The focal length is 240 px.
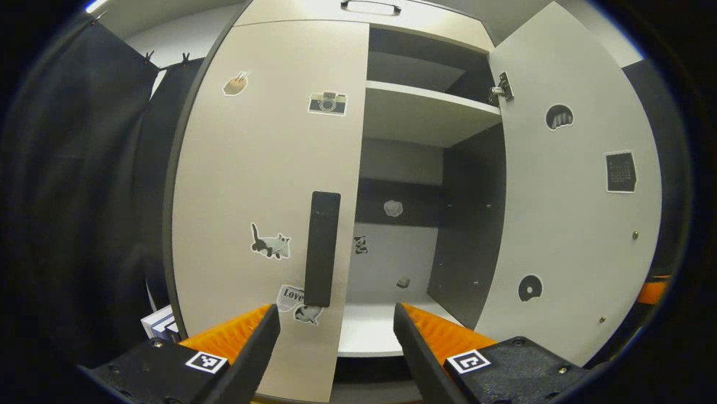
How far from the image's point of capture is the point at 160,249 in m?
0.69

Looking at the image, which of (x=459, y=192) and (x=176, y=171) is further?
(x=459, y=192)

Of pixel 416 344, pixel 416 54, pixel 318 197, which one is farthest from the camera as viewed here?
pixel 416 54

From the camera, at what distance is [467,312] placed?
0.37 meters

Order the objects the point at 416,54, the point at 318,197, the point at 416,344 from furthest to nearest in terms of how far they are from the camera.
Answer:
the point at 416,54 → the point at 318,197 → the point at 416,344

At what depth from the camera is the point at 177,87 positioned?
2.296 ft

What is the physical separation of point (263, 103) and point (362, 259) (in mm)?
479

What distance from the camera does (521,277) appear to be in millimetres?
252

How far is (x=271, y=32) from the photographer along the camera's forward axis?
0.884 feet

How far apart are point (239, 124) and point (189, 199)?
0.445ft

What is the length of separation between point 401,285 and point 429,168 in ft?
1.23

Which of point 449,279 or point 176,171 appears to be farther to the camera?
point 449,279

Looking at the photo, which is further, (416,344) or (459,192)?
(459,192)

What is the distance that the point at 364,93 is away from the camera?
0.28m

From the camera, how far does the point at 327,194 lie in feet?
0.82

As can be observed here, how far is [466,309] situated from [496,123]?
0.40m

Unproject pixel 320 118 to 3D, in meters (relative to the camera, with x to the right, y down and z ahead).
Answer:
(-0.048, -0.121, 0.278)

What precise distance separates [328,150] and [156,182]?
0.90m

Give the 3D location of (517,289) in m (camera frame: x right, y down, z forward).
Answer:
(0.229, 0.141, 0.252)

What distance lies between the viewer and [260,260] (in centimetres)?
26.8

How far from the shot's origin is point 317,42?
27.9 cm

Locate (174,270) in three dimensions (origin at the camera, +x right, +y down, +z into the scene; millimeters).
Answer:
(-270, 120, 251)

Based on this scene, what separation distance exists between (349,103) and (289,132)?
90 mm
